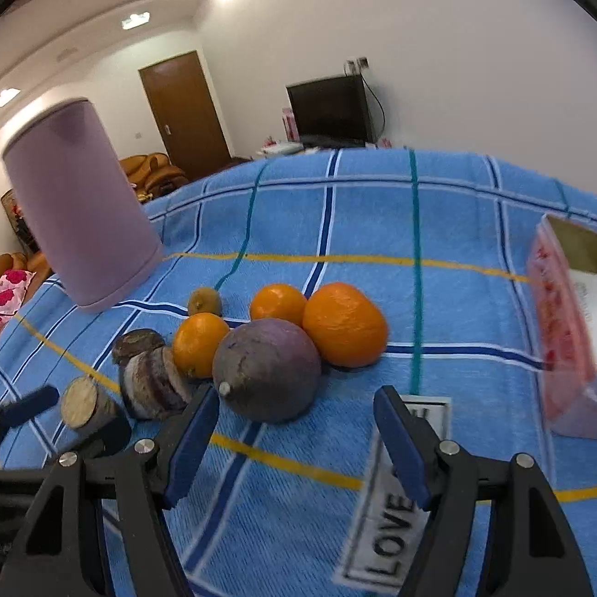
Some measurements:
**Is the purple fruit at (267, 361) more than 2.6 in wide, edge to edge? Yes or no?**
No.

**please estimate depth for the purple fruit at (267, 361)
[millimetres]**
114 mm.

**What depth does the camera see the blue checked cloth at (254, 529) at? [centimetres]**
9.9 cm.

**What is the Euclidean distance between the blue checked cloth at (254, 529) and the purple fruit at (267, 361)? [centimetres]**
7.9 cm.

